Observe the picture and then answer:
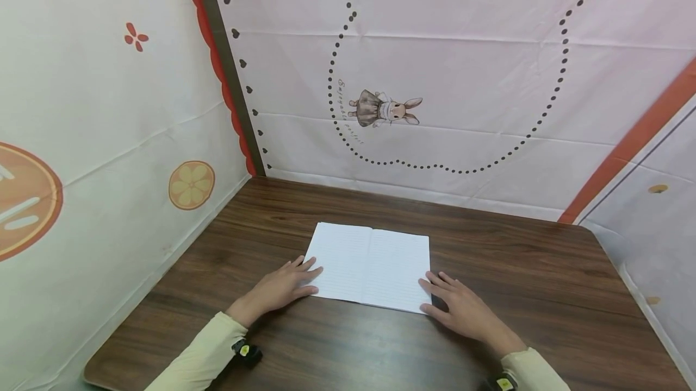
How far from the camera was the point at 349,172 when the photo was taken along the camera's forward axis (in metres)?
0.75

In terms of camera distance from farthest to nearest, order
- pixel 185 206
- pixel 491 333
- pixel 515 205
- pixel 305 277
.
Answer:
pixel 515 205
pixel 185 206
pixel 305 277
pixel 491 333

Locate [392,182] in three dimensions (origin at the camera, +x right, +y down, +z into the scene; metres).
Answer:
(0.113, -0.038, 0.743)

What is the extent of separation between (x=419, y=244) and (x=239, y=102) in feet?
1.97

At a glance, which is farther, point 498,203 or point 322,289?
point 498,203

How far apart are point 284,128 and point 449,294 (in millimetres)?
588

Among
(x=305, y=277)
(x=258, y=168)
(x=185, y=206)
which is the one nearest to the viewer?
(x=305, y=277)

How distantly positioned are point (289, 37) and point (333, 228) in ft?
1.58

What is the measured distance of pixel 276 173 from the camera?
81.9 centimetres

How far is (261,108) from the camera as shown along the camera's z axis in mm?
661

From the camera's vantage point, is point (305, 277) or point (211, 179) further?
point (211, 179)

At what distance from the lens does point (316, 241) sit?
24.59 inches

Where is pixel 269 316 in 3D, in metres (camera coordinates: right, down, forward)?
(-0.162, 0.260, 0.496)

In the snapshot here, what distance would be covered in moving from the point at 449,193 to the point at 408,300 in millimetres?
351

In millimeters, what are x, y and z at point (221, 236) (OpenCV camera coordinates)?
(-326, 116, 638)

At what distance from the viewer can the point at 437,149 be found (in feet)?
2.16

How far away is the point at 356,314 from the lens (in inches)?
19.81

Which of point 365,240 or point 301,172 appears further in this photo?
point 301,172

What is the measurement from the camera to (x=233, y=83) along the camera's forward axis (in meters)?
0.63

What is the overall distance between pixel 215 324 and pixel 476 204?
672mm

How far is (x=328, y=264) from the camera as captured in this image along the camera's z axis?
578 mm

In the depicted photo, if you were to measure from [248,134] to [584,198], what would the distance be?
2.980ft

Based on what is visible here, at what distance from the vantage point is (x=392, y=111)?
2.025ft
